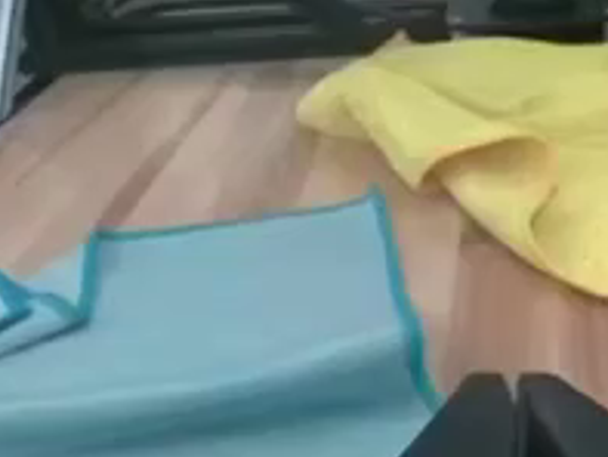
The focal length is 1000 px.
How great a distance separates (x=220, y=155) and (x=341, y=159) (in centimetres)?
7.5

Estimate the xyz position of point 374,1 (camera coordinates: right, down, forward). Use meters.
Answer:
(0.056, -0.174, 0.772)

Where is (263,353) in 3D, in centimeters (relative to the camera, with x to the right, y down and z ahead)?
(-1.5, 5.0, 40.3)

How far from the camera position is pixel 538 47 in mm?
642

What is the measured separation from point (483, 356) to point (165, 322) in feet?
0.462

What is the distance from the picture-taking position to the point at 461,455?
0.267 feet

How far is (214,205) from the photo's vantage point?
53.6 centimetres

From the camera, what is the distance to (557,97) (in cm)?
58.5

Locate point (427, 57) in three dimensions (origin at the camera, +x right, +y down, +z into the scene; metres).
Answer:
(0.079, -0.107, 0.627)

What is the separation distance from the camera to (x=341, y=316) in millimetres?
419

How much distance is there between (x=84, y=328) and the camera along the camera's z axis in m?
0.444

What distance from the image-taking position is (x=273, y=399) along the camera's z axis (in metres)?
0.365

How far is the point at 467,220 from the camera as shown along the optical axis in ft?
1.575

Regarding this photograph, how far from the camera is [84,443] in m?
0.372

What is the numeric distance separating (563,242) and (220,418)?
17.3 centimetres
